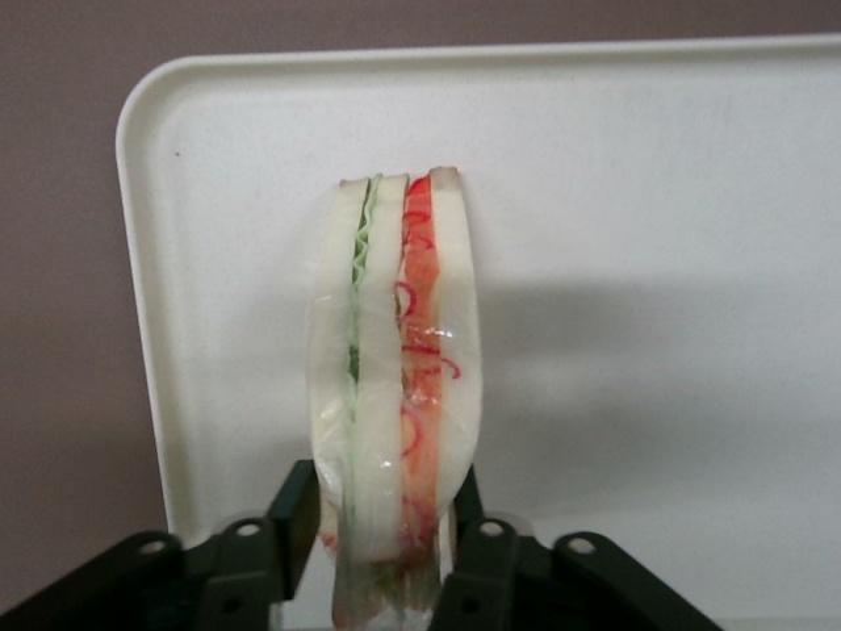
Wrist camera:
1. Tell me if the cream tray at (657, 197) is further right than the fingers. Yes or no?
Yes.
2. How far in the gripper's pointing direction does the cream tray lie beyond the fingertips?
0.052 m.
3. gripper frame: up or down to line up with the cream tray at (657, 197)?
Up.
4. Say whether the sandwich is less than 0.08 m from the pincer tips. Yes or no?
Yes.
